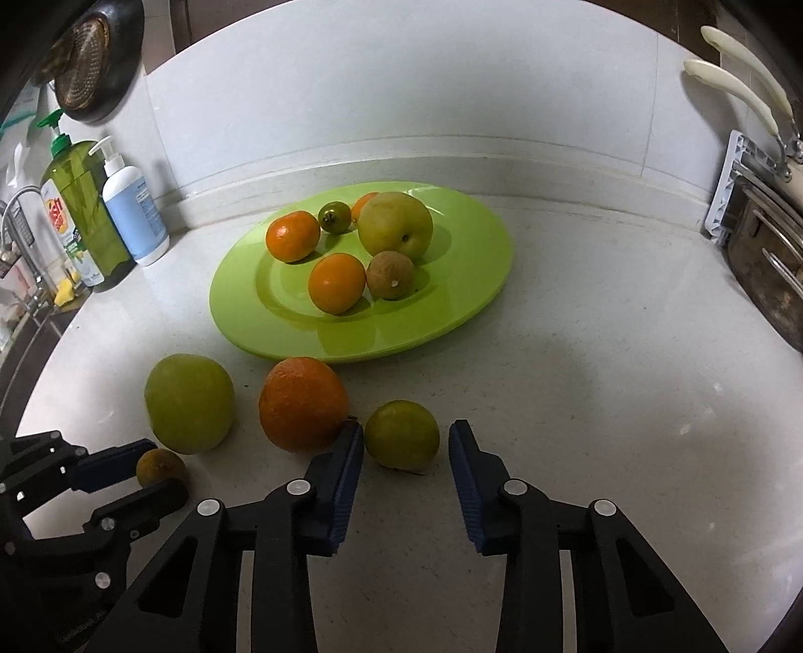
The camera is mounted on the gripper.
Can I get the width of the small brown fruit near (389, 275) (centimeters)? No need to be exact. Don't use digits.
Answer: three centimetres
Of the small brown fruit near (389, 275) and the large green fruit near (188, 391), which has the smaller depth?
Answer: the large green fruit
